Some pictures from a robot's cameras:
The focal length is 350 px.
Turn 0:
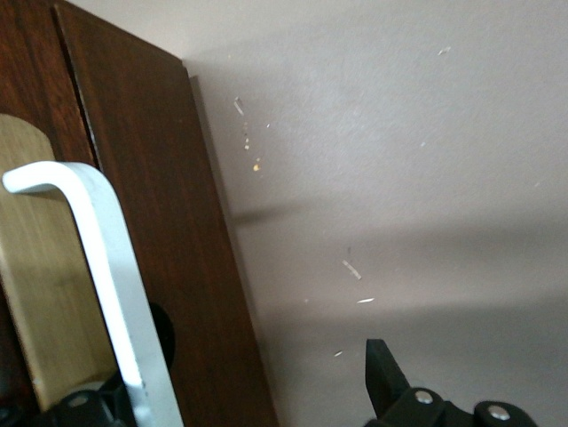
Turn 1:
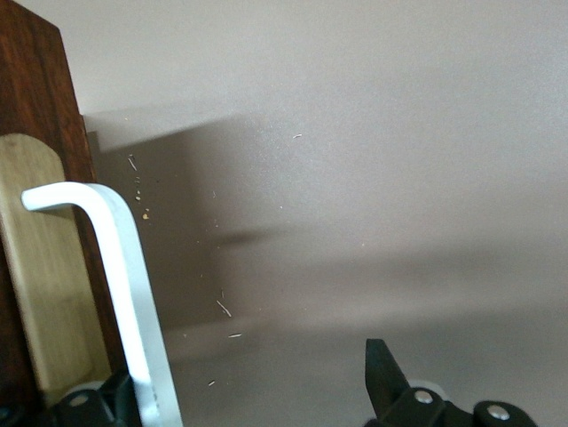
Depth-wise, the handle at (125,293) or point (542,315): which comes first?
the handle at (125,293)
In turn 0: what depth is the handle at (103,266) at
114 millimetres
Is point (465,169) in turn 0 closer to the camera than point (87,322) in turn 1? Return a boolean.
false
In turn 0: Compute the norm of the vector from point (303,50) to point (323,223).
118 millimetres
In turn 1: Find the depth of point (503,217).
243 millimetres
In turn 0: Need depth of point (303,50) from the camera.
229 millimetres
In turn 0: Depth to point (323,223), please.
243 millimetres
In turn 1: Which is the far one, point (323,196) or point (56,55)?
point (323,196)
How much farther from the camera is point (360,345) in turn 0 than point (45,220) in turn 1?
114 millimetres
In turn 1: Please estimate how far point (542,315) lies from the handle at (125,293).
273 millimetres
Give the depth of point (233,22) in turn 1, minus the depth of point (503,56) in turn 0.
67 millimetres
